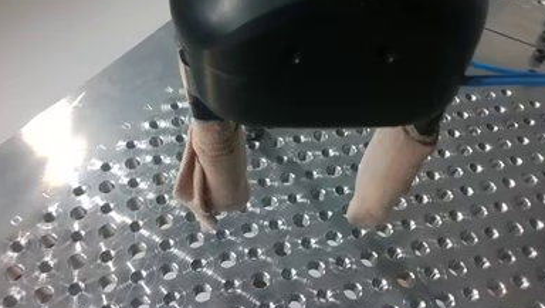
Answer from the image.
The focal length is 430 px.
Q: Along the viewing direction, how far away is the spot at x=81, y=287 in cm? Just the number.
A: 19.9
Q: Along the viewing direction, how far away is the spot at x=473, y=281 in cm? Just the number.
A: 21.1
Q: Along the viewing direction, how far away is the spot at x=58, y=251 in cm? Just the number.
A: 21.0
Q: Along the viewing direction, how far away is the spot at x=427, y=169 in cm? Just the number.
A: 25.5
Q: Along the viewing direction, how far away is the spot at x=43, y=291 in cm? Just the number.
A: 19.7
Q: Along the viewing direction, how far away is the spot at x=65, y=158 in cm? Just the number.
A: 24.6
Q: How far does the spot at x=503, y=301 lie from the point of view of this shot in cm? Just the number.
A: 20.5
